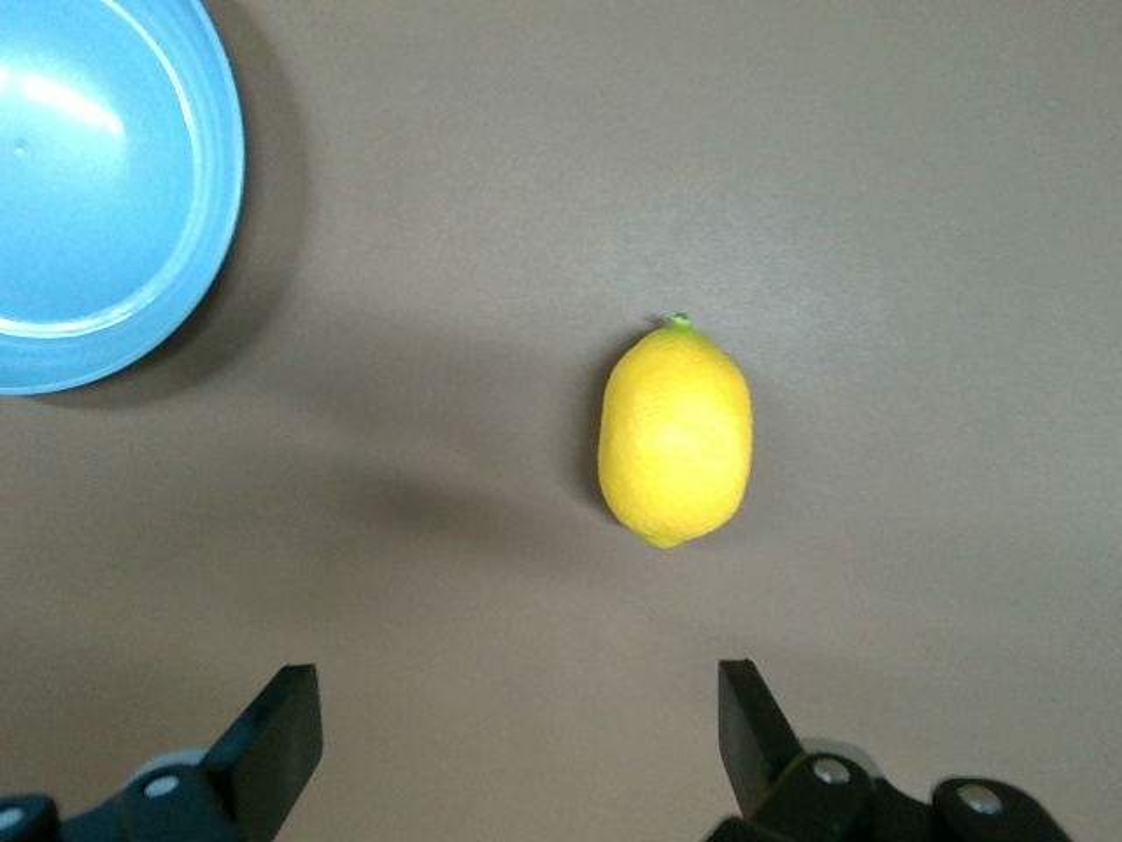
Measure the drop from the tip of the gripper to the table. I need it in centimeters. around 14.7 centimetres
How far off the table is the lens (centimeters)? around 30.0 centimetres
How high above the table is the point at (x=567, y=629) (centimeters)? around 0.0 centimetres
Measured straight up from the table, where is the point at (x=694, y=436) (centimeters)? around 5.9 centimetres
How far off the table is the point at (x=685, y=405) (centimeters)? around 5.6 centimetres
